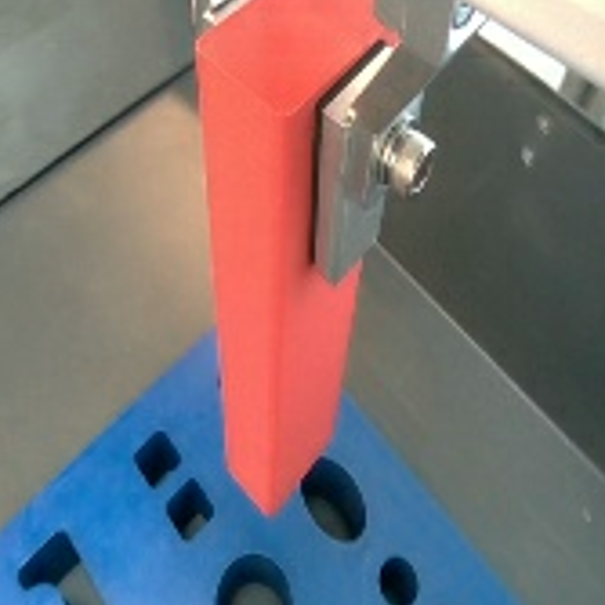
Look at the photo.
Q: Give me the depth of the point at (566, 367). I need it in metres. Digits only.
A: 0.413
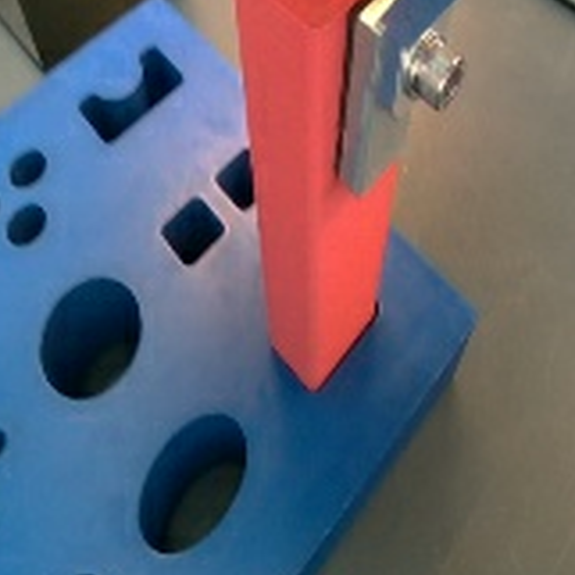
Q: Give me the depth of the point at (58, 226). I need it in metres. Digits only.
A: 0.261
